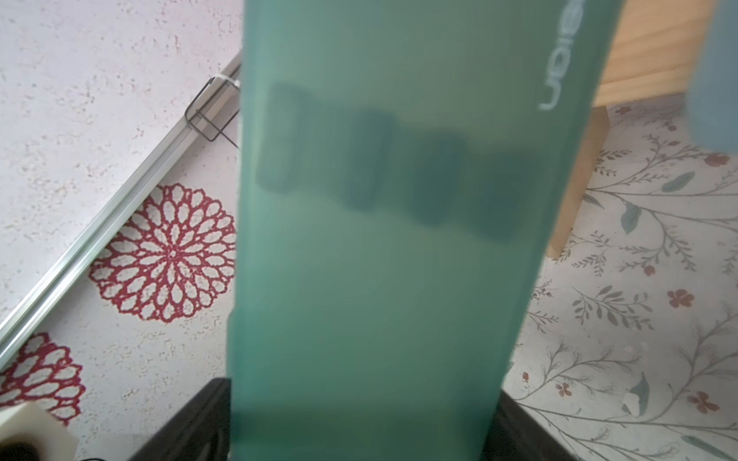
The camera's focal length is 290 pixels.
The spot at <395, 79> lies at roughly 59 mm from the camera.
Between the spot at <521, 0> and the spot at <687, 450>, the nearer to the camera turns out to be the spot at <521, 0>.
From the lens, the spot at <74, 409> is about 401 mm away.
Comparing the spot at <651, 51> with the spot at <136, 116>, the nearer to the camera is the spot at <651, 51>.
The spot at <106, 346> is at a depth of 414 mm.
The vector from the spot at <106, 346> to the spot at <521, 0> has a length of 588 mm.
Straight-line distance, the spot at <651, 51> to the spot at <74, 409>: 715 mm.
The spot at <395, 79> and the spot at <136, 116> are 493 mm apart.
